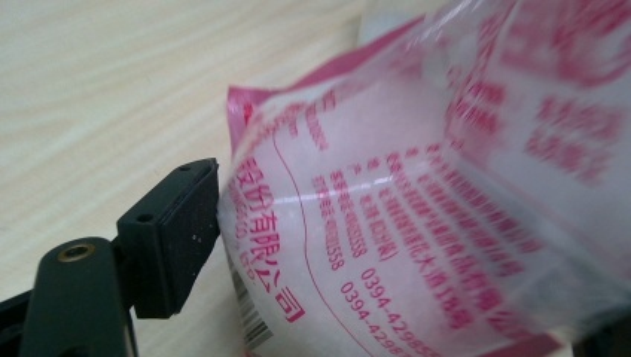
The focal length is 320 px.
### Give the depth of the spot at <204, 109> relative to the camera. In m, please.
Somewhere near 0.167m.

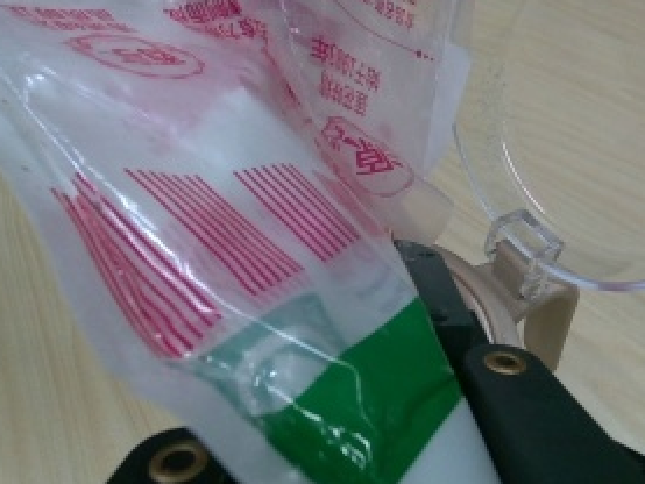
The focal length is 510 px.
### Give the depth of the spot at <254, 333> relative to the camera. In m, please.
Somewhere near 0.065m.

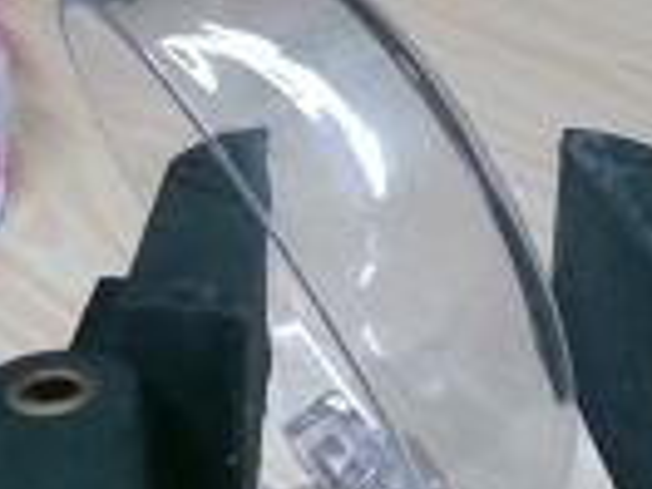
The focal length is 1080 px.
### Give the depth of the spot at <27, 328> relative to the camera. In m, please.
Somewhere near 0.319m.

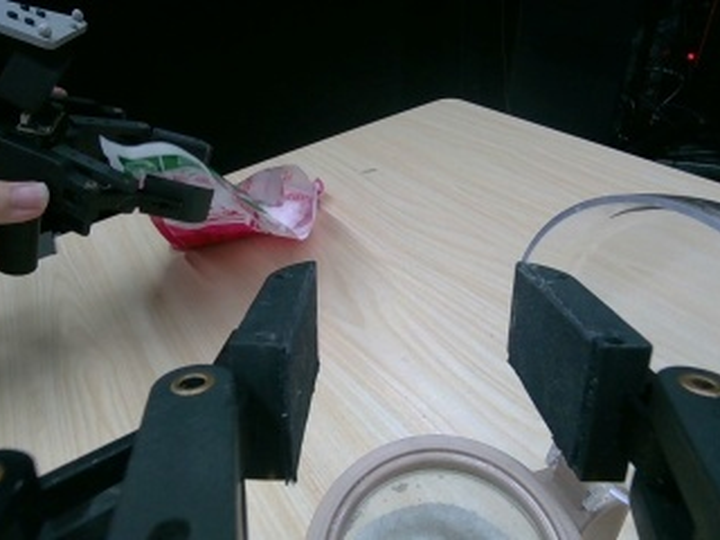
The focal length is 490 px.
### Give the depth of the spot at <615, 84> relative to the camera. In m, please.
Somewhere near 1.402m.

